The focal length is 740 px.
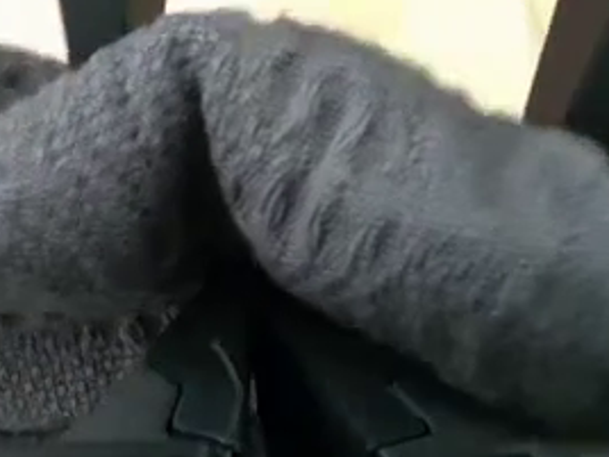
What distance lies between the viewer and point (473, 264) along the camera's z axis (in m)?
0.08

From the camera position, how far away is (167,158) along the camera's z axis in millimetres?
86

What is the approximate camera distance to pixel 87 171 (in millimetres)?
86

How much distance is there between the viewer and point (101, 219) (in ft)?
0.29

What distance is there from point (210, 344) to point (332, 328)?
0.01 meters

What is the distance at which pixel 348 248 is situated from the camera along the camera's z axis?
0.08 metres

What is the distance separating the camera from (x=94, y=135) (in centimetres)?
8.5

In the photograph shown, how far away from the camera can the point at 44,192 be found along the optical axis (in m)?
0.09

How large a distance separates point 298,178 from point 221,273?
0.90 inches

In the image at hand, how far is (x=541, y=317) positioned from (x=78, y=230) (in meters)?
0.05

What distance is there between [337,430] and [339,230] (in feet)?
0.07

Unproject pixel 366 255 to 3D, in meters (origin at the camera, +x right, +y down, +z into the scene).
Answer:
(0.006, 0.003, 0.078)

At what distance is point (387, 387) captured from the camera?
0.234 ft

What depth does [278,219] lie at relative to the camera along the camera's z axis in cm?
8.1

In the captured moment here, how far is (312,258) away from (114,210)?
26 mm

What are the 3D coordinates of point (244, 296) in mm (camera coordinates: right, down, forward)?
(-8, 8, 92)

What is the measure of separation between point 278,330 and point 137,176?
0.03 metres

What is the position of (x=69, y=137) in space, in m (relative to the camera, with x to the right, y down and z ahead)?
(-0.029, -0.011, 0.086)

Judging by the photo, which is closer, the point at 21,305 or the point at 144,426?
the point at 144,426
